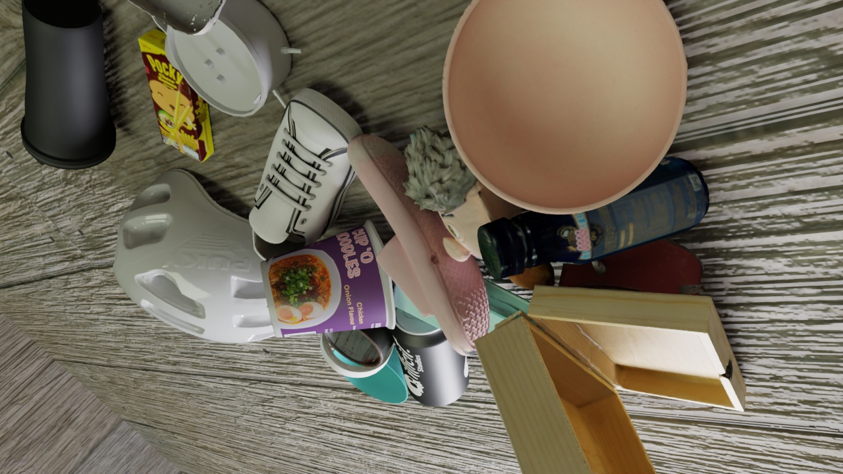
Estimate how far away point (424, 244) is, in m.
0.515
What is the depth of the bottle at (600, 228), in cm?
42.6
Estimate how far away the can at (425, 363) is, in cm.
71.8
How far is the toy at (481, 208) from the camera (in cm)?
49.7
